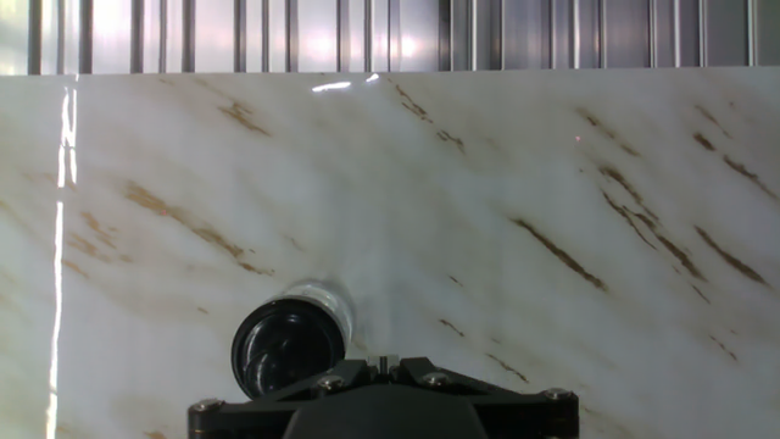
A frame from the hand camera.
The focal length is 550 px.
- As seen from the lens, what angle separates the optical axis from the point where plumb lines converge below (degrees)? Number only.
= 1
